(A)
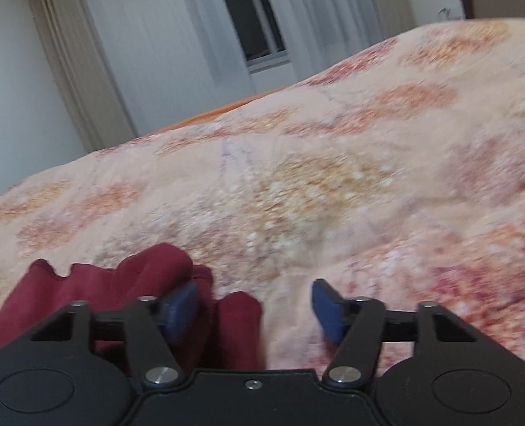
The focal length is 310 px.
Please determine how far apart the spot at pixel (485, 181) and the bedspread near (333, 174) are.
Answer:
0.147 m
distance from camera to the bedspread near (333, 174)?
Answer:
0.298 m
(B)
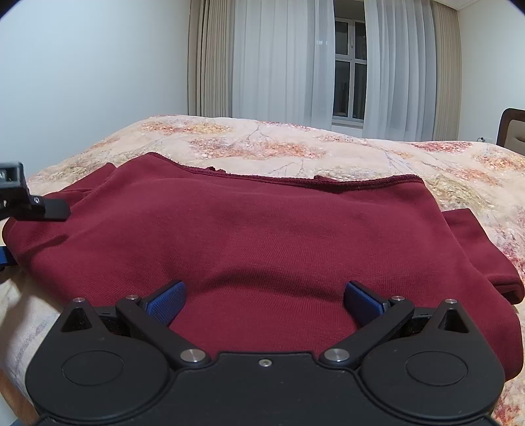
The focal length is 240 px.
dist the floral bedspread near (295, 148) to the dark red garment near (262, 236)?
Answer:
0.420 m
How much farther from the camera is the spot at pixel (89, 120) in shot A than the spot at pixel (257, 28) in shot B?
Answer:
0.370 m
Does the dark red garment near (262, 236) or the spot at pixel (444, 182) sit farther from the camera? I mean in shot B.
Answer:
The spot at pixel (444, 182)
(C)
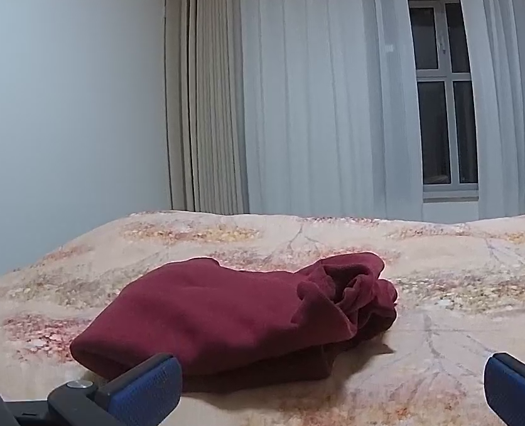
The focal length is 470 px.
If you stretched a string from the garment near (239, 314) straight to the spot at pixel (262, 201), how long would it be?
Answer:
2.742 m
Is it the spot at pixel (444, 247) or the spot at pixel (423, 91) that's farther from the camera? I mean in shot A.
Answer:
The spot at pixel (423, 91)
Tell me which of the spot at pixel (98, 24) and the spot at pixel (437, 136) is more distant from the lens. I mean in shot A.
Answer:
The spot at pixel (98, 24)
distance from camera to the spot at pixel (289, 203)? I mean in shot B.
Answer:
0.216 m
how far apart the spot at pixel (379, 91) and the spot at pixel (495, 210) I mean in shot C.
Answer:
1.029 m
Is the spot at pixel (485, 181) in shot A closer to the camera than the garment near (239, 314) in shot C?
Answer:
Yes
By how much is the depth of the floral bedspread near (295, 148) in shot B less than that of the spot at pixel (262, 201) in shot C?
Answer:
2.510 m
